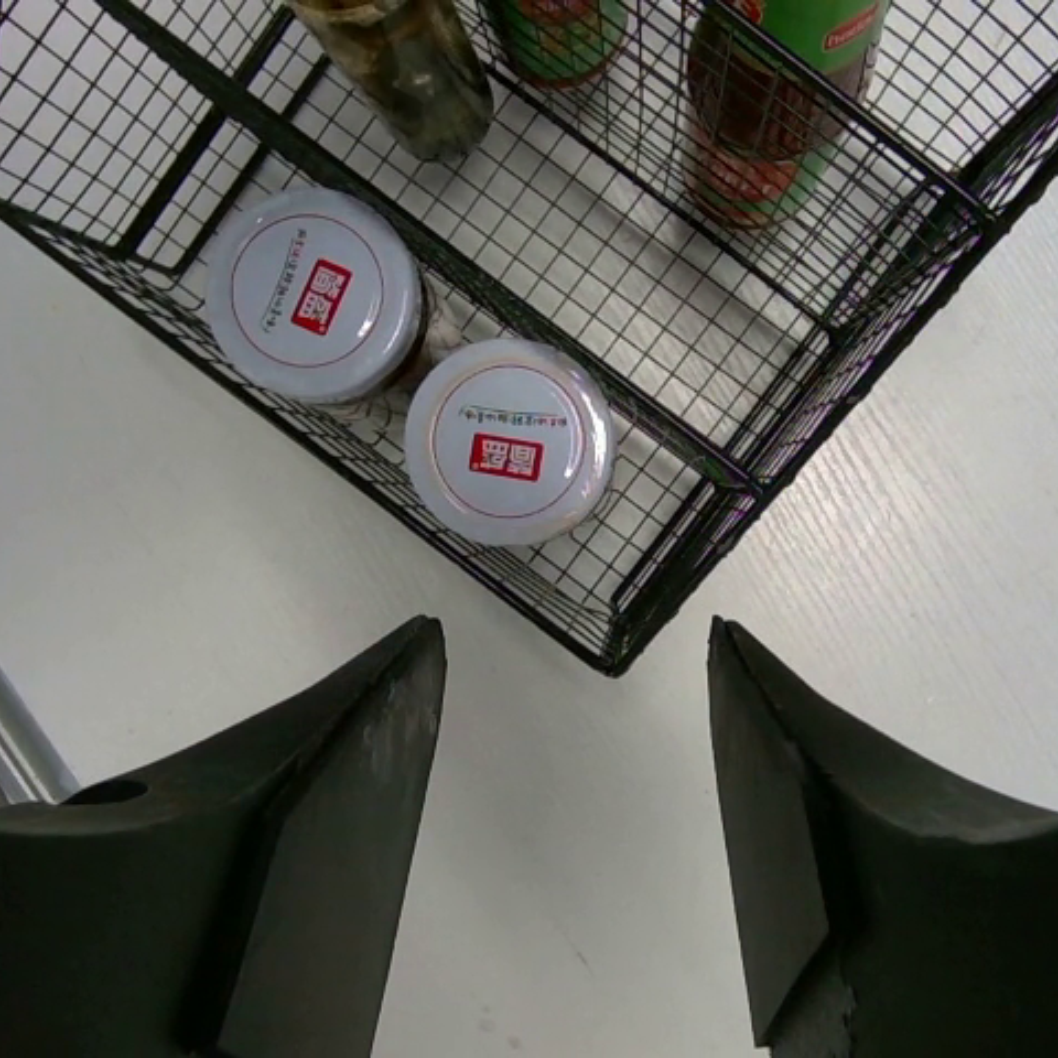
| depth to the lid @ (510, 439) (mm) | 249 |
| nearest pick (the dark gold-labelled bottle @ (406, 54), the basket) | dark gold-labelled bottle |
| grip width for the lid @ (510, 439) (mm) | 60 |
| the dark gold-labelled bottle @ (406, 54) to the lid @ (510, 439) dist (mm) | 124 |
